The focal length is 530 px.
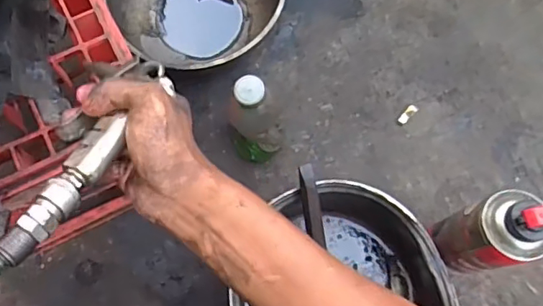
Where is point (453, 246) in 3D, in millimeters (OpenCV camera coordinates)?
(190, 97, 611)

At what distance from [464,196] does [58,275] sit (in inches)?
20.91

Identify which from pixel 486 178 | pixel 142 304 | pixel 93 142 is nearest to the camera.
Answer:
pixel 93 142

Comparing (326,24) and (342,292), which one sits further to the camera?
(326,24)

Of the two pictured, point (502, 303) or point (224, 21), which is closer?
point (502, 303)

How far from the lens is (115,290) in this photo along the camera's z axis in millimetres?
674

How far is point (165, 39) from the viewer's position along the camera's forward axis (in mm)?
772

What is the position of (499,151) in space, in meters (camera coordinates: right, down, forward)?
(0.296, -0.005, 0.751)

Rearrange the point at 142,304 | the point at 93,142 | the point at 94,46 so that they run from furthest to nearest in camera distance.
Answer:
1. the point at 142,304
2. the point at 94,46
3. the point at 93,142

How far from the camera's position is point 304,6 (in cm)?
80.0

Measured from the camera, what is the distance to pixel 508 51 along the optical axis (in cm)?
79.9

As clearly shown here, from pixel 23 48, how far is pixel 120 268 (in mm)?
329

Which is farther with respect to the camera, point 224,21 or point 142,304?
point 224,21

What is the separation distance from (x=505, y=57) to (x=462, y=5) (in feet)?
0.32

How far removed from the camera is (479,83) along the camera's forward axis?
2.568 ft

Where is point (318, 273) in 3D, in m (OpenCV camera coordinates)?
(0.027, 0.072, 0.339)

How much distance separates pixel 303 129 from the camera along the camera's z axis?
2.461 ft

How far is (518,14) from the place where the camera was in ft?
2.69

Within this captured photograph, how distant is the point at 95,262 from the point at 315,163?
1.046ft

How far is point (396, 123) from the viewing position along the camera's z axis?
759 mm

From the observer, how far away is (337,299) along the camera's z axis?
33.6 cm

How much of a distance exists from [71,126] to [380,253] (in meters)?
0.45

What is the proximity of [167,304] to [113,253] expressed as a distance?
95 millimetres
